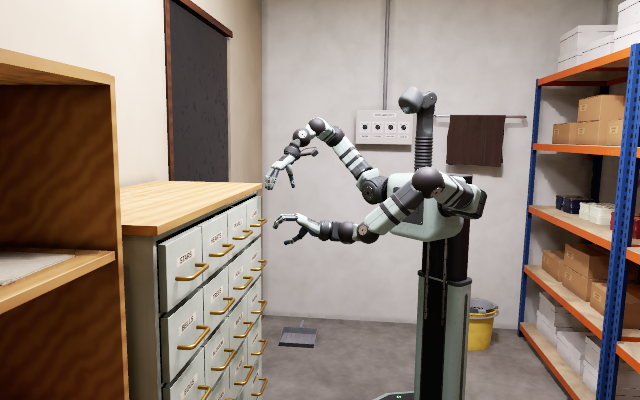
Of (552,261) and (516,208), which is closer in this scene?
(552,261)

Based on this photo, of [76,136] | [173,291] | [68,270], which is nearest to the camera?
[68,270]

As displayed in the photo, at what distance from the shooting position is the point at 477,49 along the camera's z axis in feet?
10.56

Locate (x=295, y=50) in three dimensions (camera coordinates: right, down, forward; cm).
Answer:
(-17.7, -108.3, 336.1)

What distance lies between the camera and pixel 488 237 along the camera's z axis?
3.38 metres

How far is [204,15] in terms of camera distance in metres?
2.21

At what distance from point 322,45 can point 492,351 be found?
241.1cm

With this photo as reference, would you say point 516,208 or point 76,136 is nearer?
point 76,136

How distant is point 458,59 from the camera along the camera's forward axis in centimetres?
324.3

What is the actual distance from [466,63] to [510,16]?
41.5 centimetres

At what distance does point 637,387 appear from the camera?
2.21 metres

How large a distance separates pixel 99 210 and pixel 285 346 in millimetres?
2461

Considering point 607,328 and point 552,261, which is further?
point 552,261

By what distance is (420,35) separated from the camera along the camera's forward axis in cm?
325.1

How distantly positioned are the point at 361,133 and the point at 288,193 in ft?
2.34

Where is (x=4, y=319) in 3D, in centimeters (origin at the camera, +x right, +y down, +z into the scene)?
(-61.8, 23.4, 90.9)

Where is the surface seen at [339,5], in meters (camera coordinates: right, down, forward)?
(0.138, -1.377, 3.286)

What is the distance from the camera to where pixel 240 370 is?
1512 millimetres

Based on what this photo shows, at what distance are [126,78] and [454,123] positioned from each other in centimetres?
228.1

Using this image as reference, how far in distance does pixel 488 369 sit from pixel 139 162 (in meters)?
2.36

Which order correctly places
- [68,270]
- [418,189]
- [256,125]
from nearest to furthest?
[68,270] → [418,189] → [256,125]

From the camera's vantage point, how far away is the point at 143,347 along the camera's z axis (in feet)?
3.11

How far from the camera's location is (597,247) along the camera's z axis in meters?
2.69
